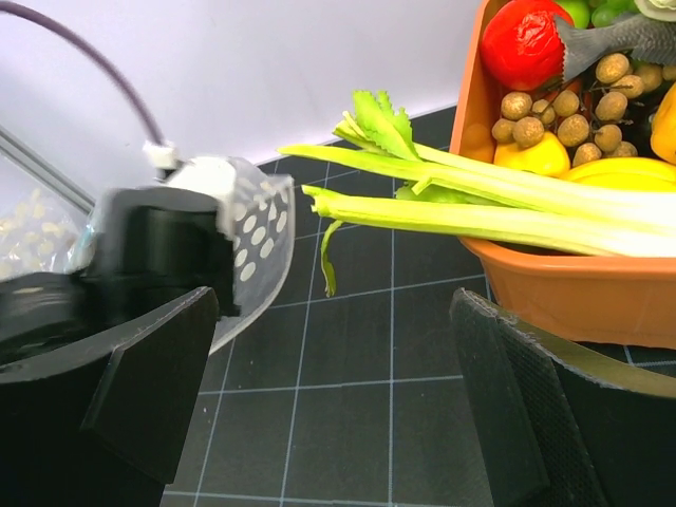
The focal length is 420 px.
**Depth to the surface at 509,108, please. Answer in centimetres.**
39.3 cm

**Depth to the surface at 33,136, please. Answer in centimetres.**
76.9 cm

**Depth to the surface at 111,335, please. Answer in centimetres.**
9.8 cm

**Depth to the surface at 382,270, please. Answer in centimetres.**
49.7 cm

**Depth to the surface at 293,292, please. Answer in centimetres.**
53.7 cm

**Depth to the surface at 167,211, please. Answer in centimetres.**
25.4 cm

